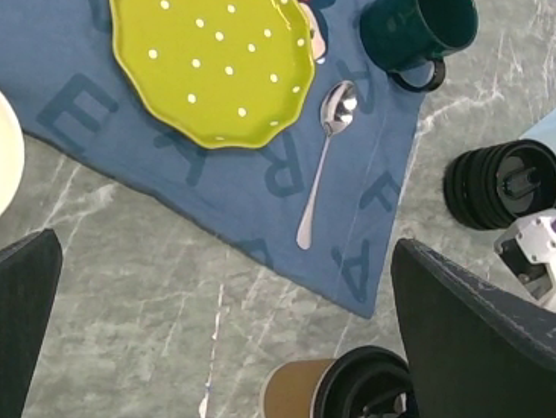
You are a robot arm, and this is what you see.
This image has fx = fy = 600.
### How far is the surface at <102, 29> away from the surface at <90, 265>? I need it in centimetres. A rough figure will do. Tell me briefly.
The estimated distance from the surface at <90, 265> to the surface at <102, 29> is 18 cm.

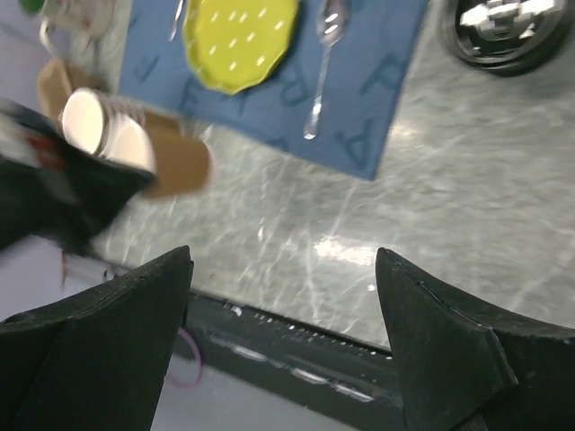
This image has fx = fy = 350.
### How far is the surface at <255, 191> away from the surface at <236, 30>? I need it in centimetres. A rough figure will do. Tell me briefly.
The estimated distance from the surface at <236, 30> to the surface at <255, 191> is 23 cm.

